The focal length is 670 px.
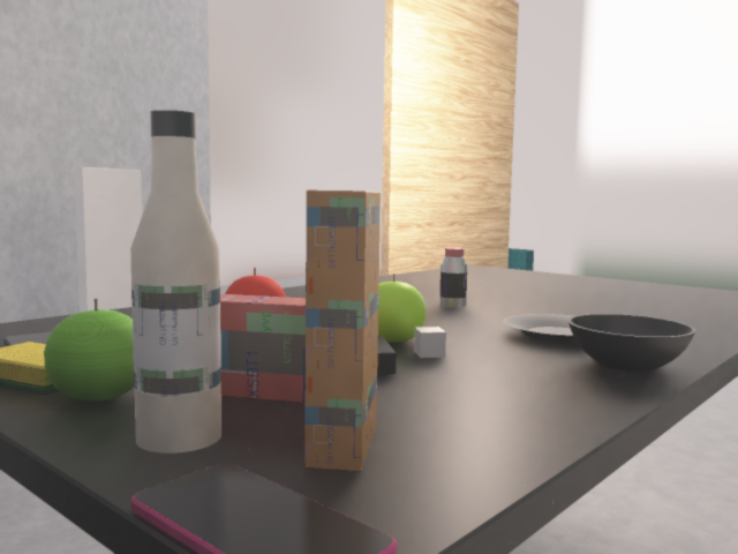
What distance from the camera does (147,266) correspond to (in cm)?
44.2

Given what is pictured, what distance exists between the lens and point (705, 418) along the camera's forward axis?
2589 mm

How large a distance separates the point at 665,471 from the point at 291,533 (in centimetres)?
205.0

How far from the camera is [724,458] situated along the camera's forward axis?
2.188 meters

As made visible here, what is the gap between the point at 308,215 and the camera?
41.4 cm

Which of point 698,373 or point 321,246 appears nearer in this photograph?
point 321,246

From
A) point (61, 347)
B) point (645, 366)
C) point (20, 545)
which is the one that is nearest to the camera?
point (61, 347)

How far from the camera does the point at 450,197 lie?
90.17 inches

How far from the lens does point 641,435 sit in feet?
1.789

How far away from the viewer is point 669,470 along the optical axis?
6.850 ft

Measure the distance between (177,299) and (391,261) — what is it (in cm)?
165.3

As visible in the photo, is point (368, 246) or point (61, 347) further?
point (61, 347)

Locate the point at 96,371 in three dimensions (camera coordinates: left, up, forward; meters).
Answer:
(0.217, -0.075, 0.530)

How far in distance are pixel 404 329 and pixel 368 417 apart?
319mm

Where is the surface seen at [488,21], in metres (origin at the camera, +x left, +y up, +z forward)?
(-0.424, 0.906, 2.363)

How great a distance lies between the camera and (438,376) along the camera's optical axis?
0.658 metres

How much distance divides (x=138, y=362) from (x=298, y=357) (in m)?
0.146
